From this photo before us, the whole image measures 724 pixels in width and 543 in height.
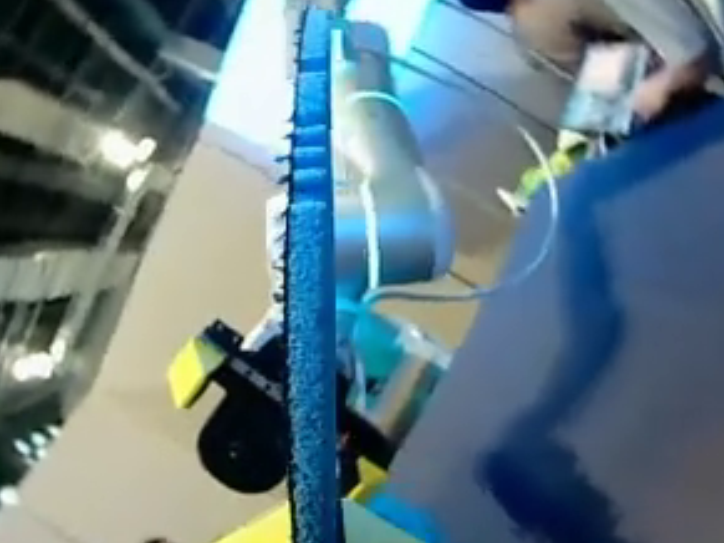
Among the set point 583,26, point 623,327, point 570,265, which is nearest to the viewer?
point 623,327

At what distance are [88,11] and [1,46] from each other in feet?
3.257

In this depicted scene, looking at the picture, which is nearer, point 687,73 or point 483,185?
point 687,73

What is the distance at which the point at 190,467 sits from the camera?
2544 millimetres

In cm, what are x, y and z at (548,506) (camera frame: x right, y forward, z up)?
(19.6, 47.9, -23.7)

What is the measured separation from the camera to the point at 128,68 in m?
4.992

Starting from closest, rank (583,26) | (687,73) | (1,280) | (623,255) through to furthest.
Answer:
(623,255) < (687,73) < (583,26) < (1,280)

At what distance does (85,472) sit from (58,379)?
14.868 ft

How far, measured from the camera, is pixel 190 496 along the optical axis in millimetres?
2424

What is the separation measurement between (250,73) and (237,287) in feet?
3.297

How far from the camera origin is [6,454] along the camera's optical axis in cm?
492.8

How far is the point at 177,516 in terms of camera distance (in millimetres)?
2313

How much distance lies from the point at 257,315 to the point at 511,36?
168.9cm

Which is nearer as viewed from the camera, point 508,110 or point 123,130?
point 508,110

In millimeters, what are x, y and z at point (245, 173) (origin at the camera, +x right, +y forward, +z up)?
(-532, 2355, 456)

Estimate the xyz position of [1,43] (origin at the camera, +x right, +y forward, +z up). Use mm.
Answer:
(-3005, 3402, 2009)

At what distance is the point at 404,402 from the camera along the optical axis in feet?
5.836

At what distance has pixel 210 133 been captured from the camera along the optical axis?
2.311 m

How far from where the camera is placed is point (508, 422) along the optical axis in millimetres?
678

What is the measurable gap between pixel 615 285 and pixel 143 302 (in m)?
2.360

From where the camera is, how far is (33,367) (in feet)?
18.518

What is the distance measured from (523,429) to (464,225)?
172.1 centimetres

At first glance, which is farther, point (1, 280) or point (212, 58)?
point (212, 58)
